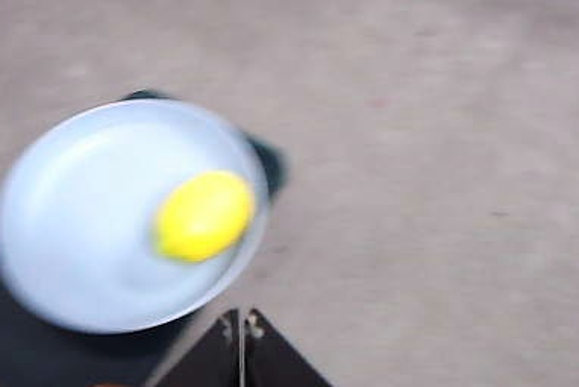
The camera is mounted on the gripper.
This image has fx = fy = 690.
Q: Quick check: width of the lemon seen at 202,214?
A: 56 millimeters
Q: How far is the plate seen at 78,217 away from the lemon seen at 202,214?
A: 121 millimeters
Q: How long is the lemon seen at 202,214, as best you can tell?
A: 85 millimeters
